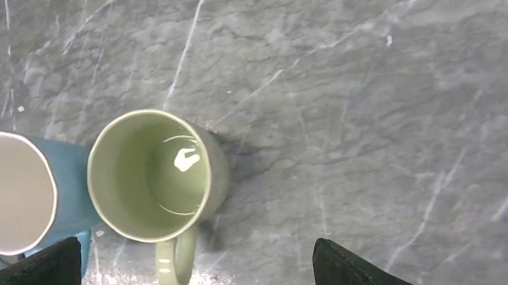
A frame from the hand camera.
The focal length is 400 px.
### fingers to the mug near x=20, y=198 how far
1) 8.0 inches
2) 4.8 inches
1

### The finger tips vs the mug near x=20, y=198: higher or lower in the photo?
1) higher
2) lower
2

